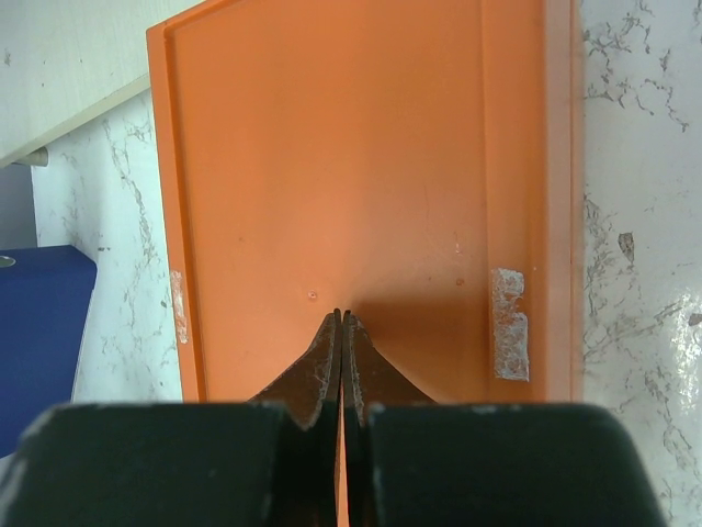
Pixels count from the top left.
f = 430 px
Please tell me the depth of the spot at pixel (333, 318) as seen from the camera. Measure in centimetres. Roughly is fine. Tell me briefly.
The camera is 14cm from the spot at pixel (333, 318).
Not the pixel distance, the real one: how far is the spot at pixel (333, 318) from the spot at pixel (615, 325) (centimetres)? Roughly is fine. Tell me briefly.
~18cm
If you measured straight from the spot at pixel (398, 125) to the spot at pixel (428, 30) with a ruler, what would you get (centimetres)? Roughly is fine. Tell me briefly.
Around 3cm.
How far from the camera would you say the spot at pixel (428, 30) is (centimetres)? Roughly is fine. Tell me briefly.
12cm.
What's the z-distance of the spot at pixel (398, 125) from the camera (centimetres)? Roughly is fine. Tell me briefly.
13cm, roughly.
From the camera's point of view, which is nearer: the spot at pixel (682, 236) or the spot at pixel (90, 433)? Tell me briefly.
It's the spot at pixel (90, 433).
